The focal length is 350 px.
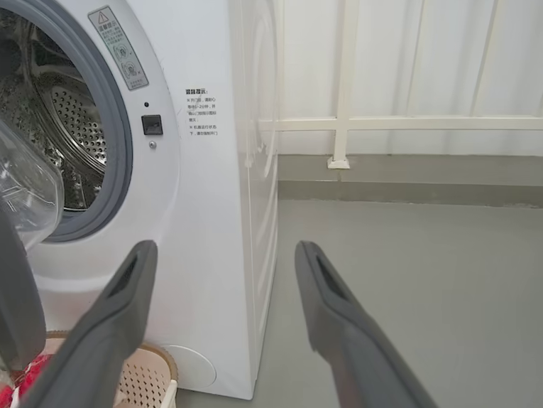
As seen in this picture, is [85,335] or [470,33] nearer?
[85,335]

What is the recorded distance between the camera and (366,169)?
1.378 m

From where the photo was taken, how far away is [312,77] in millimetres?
1396

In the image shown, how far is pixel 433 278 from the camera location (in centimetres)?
91.7

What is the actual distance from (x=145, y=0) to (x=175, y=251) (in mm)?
277

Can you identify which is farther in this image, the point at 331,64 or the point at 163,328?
the point at 331,64

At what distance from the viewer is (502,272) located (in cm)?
94.1

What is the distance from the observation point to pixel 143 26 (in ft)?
1.059

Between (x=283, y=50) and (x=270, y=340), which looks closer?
(x=270, y=340)

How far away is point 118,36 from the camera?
1.132ft

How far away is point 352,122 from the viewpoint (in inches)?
52.76

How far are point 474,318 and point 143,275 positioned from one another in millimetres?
873

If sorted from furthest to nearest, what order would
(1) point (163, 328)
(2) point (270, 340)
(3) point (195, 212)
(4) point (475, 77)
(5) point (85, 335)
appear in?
1. (4) point (475, 77)
2. (2) point (270, 340)
3. (1) point (163, 328)
4. (3) point (195, 212)
5. (5) point (85, 335)

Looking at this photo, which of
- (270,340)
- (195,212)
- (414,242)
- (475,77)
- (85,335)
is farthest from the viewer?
(475,77)

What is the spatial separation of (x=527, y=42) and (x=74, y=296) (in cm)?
153.8

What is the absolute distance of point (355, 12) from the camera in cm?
116.2

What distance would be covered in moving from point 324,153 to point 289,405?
1.087m

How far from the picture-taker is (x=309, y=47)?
135.4 cm

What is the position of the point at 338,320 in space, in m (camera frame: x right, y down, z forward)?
(0.015, 0.026, 0.080)

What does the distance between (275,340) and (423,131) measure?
109.4 cm

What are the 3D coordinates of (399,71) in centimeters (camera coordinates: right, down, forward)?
(45.0, -47.6, 137.2)

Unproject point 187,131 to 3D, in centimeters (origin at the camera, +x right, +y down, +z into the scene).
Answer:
(-8.9, -7.7, 36.3)

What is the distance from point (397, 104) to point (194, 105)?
1227mm
